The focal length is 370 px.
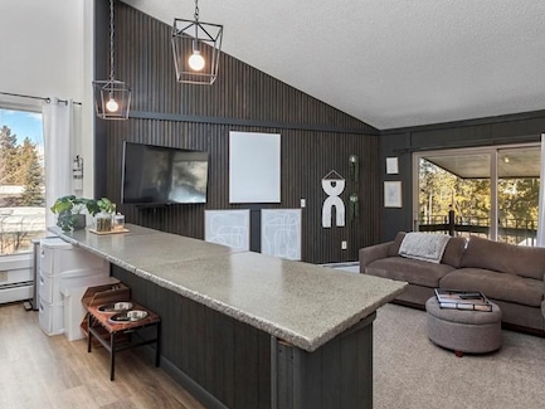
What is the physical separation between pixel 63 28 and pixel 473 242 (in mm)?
5717

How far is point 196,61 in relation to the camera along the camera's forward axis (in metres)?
2.43

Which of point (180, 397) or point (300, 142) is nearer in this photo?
point (180, 397)

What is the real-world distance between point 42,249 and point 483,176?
565 cm

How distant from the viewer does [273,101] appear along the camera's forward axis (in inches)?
233

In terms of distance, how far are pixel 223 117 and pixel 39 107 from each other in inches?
89.3

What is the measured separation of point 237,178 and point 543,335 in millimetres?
4212

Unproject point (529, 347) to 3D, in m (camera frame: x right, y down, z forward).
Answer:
(2.31, 1.28, 3.21)

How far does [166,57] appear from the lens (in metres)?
5.33

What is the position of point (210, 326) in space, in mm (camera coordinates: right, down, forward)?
(-355, 717, 2272)

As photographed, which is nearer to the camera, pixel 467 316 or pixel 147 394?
pixel 147 394

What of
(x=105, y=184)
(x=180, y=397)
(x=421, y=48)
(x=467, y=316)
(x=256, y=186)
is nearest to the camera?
(x=180, y=397)

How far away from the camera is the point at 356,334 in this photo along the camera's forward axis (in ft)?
4.87

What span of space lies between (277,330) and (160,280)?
0.84m

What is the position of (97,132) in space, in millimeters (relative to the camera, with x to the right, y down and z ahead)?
(-2144, -896, 4801)

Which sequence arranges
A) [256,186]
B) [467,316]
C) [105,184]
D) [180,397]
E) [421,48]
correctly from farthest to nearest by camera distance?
[256,186]
[105,184]
[421,48]
[467,316]
[180,397]

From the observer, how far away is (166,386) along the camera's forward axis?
8.66ft

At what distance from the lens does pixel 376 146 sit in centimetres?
663

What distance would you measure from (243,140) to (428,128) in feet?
9.80

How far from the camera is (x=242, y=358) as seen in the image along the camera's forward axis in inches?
79.2

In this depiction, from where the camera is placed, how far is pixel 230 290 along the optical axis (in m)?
1.65

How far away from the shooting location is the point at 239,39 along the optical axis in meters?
5.23

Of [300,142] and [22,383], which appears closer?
[22,383]
